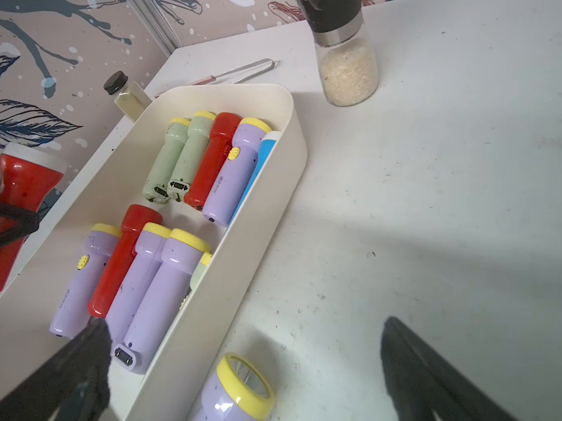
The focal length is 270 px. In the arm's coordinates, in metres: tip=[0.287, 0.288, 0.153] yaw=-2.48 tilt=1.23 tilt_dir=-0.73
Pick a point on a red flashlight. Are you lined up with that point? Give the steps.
Red flashlight: at (228, 120)
Where the gripper would land if lowered straight down: (334, 383)
Error right in the picture ≈ -0.071 m
Error up in the picture ≈ 0.254 m
Picture right, in the arm's axes = (cos(yaw), sin(yaw)) = (cos(-2.48), sin(-2.48)) = (-0.789, -0.614)
Picture up, in the arm's axes = (-sin(yaw), cos(yaw)) = (0.614, -0.789)
Move = error right × picture right + error up × picture up = -0.071 × (-0.789, -0.614) + 0.254 × (0.614, -0.789) = (0.212, -0.157) m
Goal = tip + move = (0.287, 0.288) + (0.212, -0.157) = (0.499, 0.131) m
Length of the move = √(0.212² + (-0.157)²) = 0.264 m
Lined up (within 0.02 m)? 0.264 ≥ 0.02, so no
